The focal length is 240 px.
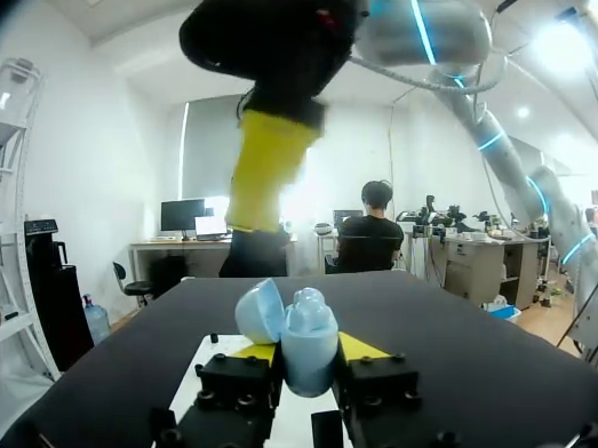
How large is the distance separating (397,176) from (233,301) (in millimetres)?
2693

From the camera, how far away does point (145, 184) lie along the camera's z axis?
2264mm

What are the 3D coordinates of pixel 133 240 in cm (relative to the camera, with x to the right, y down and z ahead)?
(-169.2, 13.1, 202.9)

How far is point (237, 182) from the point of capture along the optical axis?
3.13 inches

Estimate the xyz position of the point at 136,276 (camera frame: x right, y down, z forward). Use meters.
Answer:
(-1.656, 0.488, 1.998)

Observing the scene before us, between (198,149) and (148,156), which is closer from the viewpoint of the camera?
(148,156)

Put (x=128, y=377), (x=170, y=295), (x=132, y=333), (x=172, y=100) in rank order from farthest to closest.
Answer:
(x=172, y=100) → (x=170, y=295) → (x=132, y=333) → (x=128, y=377)

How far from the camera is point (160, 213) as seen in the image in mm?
2564

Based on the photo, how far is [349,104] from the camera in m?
2.70

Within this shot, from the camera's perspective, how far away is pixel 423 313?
1.197 ft

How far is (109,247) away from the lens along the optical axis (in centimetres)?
165.0

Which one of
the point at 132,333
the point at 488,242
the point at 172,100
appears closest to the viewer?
the point at 132,333

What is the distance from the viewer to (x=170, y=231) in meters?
2.32

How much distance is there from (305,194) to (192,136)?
158.6 centimetres

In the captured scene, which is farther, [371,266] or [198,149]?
[198,149]

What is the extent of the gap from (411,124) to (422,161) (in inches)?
20.35

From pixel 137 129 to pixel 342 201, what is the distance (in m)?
2.46

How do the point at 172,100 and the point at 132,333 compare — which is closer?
the point at 132,333

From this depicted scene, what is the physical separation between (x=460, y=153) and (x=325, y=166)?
1891 mm

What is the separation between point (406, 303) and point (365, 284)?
15.9cm

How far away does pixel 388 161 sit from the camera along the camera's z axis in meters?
2.73

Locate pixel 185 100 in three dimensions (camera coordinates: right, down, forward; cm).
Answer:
(-142.6, -158.8, 250.7)

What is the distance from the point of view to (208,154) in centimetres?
264.7
